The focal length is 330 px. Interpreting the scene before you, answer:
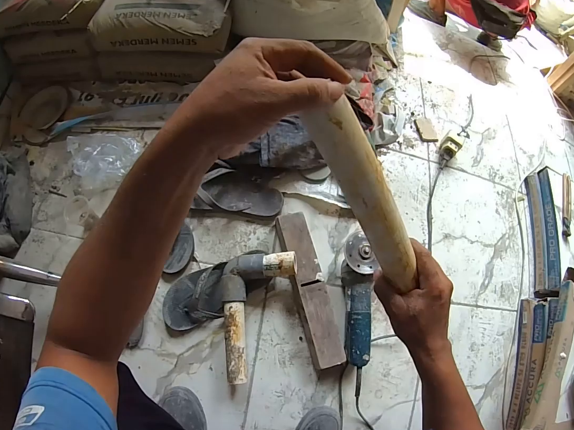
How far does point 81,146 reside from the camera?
77.3 centimetres

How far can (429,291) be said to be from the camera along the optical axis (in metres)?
0.318

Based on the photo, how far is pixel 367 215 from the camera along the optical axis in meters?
0.290

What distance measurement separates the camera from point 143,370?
60.8cm

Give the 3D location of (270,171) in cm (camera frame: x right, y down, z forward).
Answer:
(-3.7, -10.1, 75.2)

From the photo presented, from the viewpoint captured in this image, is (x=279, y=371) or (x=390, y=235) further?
(x=279, y=371)

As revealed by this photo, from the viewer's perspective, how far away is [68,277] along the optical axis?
0.223 meters

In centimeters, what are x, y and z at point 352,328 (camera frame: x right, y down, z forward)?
(13.8, 23.7, 64.1)

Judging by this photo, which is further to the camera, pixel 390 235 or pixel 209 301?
pixel 209 301

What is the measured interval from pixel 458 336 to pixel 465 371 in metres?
0.103

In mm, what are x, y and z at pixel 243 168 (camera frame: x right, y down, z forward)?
(-98, -108, 736)

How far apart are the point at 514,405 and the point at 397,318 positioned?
0.753 meters

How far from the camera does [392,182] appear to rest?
33.08 inches

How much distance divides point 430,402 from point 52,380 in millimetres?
405

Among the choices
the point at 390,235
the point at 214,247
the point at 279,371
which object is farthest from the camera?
the point at 214,247

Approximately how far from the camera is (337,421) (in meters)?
0.586

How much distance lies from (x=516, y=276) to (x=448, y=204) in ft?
1.073

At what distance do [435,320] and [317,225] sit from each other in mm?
460

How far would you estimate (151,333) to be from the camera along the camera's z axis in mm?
636

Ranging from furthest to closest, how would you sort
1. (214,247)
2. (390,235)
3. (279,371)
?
(214,247)
(279,371)
(390,235)

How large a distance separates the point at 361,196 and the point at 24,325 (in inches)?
17.67

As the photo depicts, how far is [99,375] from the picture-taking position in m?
0.224

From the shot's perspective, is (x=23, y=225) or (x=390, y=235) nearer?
(x=390, y=235)
